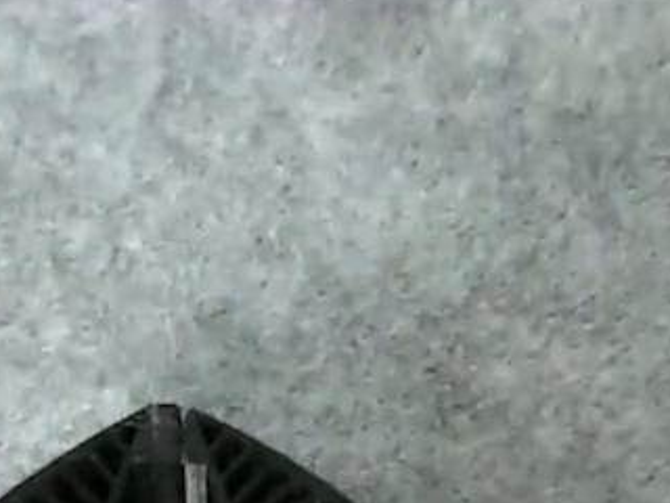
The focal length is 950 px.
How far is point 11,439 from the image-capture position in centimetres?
11.9

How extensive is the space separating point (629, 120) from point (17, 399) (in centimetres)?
8.4

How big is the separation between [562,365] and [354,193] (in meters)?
0.035

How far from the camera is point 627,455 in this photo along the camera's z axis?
0.129 m

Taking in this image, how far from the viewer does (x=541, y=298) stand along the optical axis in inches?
4.91

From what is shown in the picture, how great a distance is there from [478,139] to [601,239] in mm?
20

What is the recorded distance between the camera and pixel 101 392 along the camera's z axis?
0.393 feet

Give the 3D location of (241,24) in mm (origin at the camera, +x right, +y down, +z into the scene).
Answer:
(-11, -27, 115)

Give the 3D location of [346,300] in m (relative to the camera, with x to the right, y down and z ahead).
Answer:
(0.001, 0.006, 0.122)

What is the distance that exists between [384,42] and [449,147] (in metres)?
0.015

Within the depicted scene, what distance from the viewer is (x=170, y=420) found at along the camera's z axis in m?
0.117

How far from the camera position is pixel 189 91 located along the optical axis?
11.5 cm

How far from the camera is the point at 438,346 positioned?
12.4 centimetres

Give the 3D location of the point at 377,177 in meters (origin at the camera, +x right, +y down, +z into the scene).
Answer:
(0.005, -0.009, 0.120)

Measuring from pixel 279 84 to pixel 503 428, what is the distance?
53 mm

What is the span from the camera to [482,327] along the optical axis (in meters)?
0.124

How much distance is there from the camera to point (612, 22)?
0.120 meters
